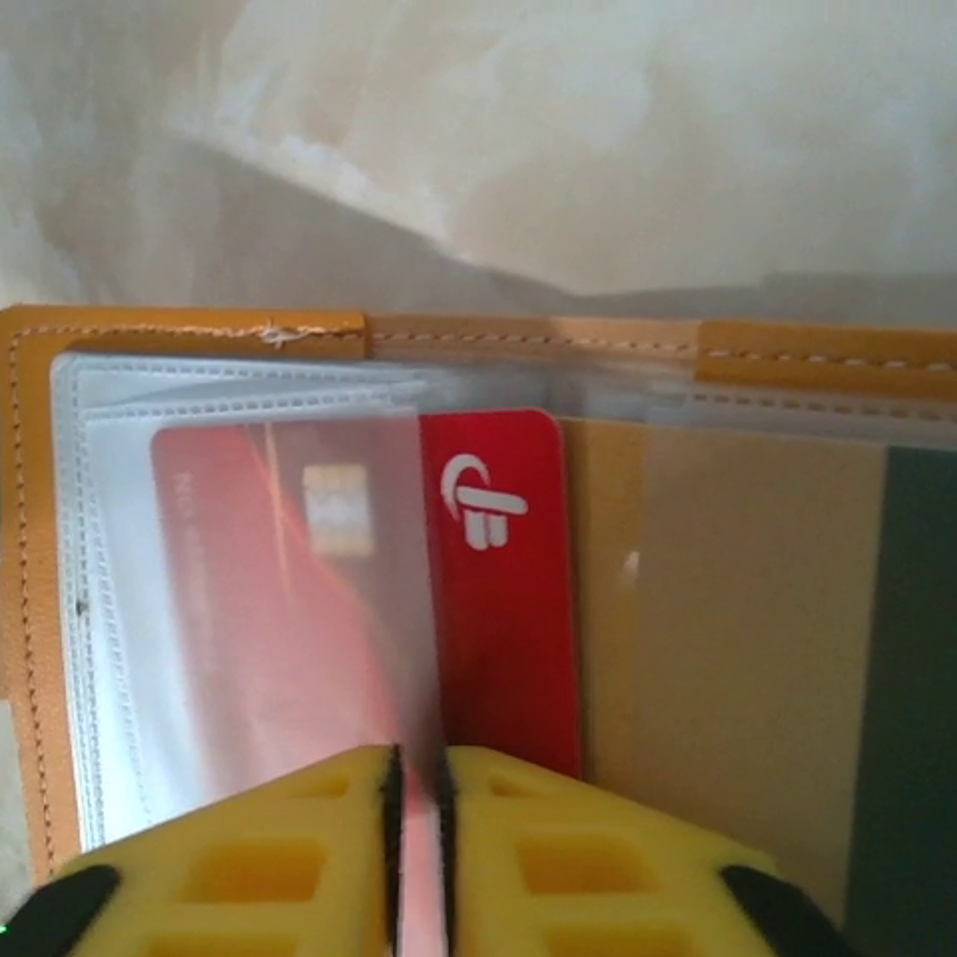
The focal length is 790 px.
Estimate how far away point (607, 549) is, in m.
0.079
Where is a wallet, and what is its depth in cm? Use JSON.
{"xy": [812, 507], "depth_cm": 6.8}
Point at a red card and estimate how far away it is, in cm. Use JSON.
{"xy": [493, 463], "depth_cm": 8.1}
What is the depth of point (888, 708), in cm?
6.7
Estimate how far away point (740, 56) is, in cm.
7.4
